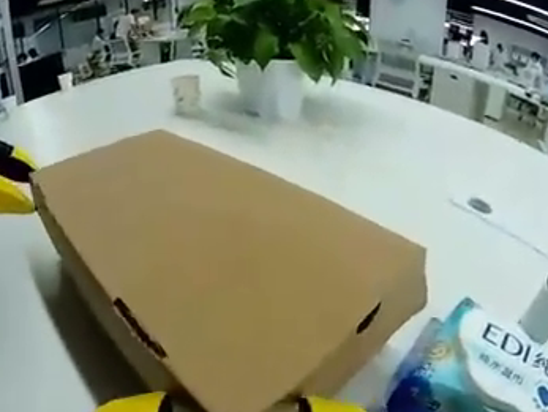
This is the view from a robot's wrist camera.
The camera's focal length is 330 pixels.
<question>How far does the surface at (334, 278) lie from the point of view of this shot, in meters? Answer in JSON.</question>
<answer>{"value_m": 0.144}</answer>
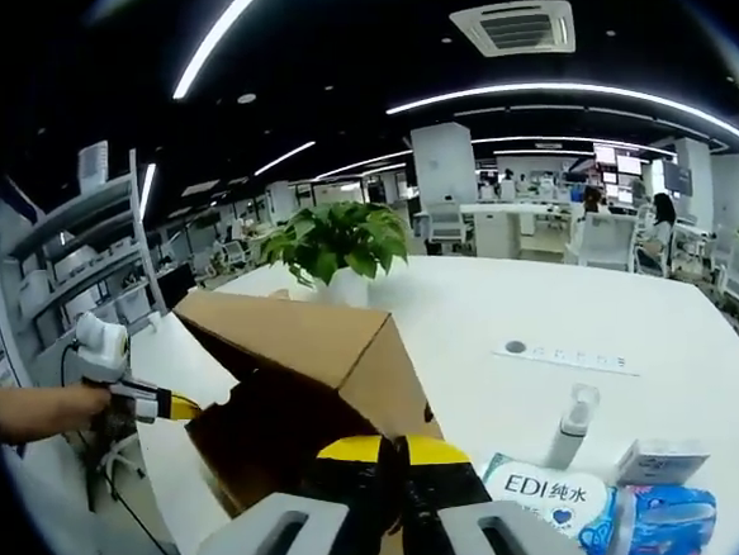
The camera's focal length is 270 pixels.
<question>How far does the surface at (596, 216) lie from the point of view of this shot, in meters? Answer in JSON.</question>
<answer>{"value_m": 1.269}</answer>
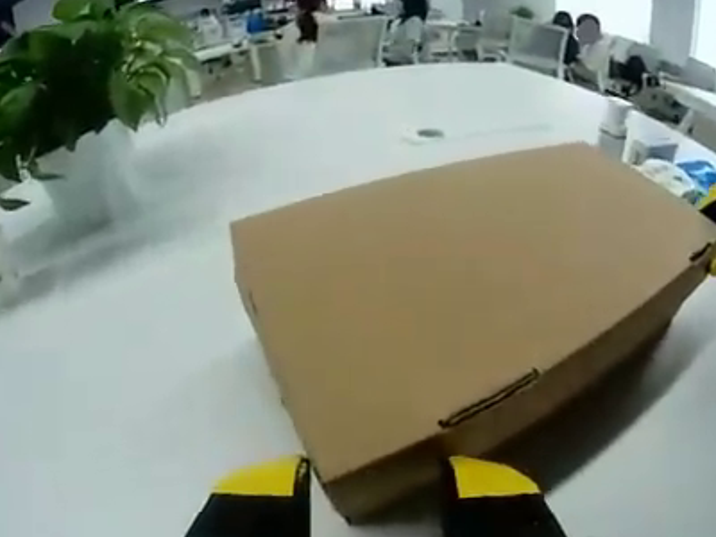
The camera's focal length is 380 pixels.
<question>How far does the surface at (251, 165) lie from the point of view of this shot, in meters? Answer in JSON.</question>
<answer>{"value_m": 0.491}</answer>
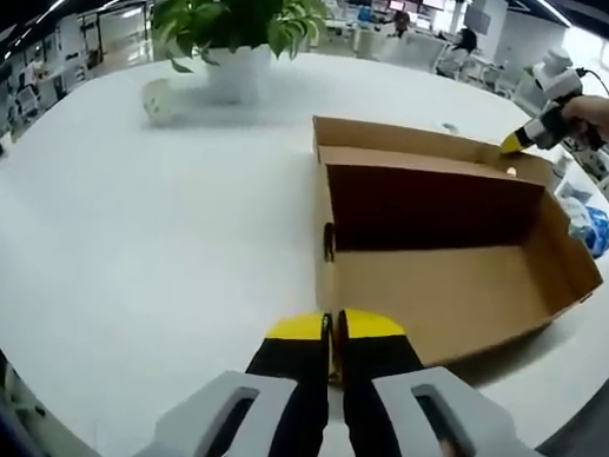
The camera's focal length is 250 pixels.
<question>How far does the surface at (214, 262) lie from the point of view of this shot, in meters? Answer in JSON.</question>
<answer>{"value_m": 0.233}</answer>
